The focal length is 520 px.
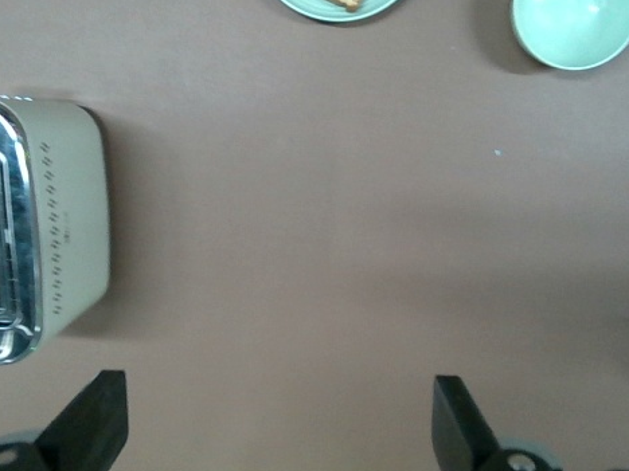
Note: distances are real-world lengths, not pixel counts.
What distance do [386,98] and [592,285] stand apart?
0.345 m

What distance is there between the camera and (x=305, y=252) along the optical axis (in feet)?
2.113

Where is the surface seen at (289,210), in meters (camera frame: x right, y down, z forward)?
(-0.030, -0.031, 0.633)

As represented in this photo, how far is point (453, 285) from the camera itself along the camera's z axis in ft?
2.131

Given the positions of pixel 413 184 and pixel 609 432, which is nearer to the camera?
pixel 413 184

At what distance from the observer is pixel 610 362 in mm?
668

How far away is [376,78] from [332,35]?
71 mm

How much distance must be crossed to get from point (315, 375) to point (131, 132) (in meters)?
0.379

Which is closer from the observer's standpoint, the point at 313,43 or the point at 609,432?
the point at 313,43

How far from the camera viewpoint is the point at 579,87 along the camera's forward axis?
0.597 meters

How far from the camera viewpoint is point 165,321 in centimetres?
66.6

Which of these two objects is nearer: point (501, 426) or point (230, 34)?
point (230, 34)

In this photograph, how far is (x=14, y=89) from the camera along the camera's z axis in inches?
23.88

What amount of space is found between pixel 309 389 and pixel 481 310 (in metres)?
0.241

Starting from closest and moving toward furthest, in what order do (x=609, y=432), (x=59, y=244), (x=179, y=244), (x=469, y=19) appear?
(x=59, y=244) < (x=469, y=19) < (x=179, y=244) < (x=609, y=432)

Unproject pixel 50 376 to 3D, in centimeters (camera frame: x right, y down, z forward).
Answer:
(-34.4, 18.3, 68.4)

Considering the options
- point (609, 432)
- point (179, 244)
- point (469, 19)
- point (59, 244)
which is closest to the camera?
point (59, 244)

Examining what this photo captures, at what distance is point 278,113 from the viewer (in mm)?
609

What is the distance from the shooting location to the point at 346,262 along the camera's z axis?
0.646 metres

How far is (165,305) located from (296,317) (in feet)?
0.542

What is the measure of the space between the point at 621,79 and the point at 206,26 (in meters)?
0.487

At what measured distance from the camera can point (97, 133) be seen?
1.950 feet

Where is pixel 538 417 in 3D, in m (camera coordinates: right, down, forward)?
(0.290, 0.237, 0.686)
